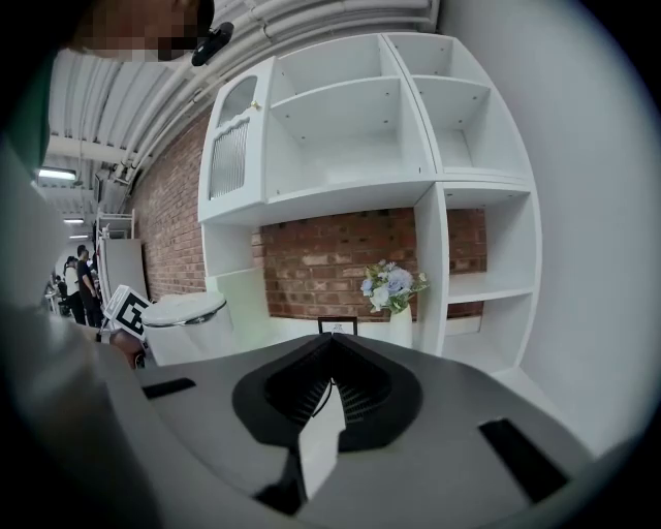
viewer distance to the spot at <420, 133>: 26.7 centimetres.
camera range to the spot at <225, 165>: 39.8 centimetres.
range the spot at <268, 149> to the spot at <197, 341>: 46.8 centimetres.
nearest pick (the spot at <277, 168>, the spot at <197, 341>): The spot at <197, 341>.
